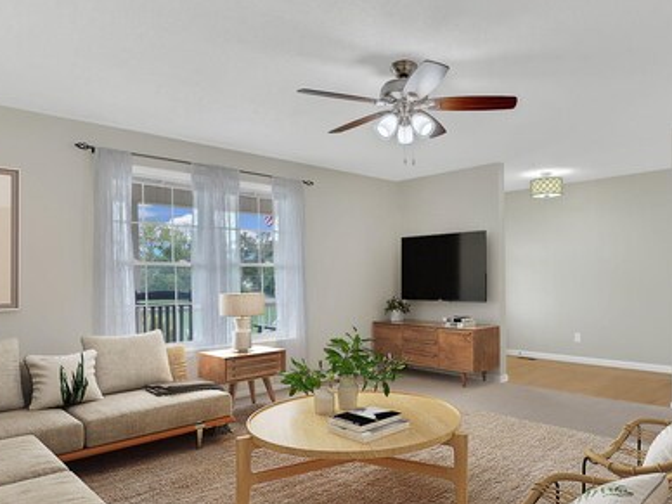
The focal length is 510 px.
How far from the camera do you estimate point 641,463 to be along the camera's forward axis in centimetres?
218

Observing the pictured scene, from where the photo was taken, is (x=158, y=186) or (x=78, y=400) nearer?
(x=78, y=400)

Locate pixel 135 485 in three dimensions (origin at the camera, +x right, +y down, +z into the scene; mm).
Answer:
(-1141, 1359, 3059)

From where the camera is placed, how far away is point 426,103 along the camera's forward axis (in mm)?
3073

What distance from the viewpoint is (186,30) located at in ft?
9.34

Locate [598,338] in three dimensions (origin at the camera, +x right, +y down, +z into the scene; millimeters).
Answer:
(3592, 1186, 6603)

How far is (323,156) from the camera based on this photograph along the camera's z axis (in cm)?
554

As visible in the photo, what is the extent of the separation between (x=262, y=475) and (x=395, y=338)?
3.67 meters

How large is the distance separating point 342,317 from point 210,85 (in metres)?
3.35

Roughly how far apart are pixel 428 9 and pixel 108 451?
319 cm

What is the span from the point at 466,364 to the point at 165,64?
13.1 feet

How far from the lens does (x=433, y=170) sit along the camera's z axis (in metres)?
6.20

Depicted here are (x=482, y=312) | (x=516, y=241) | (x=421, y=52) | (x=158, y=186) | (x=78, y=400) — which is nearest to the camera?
(x=421, y=52)

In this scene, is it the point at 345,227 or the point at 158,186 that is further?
the point at 345,227

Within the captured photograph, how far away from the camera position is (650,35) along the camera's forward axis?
2.64 m

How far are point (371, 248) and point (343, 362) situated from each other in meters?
3.74

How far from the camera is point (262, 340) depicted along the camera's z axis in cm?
555

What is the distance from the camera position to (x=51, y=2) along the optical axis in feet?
8.62

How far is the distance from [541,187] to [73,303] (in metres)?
5.04

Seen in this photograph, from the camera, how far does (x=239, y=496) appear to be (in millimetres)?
2579

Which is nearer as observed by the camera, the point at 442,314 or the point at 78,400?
the point at 78,400

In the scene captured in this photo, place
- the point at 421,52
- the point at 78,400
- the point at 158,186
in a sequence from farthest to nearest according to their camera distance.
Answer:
the point at 158,186 > the point at 78,400 > the point at 421,52

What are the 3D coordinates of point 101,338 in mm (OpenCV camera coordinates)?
(-1728, 656, 4015)
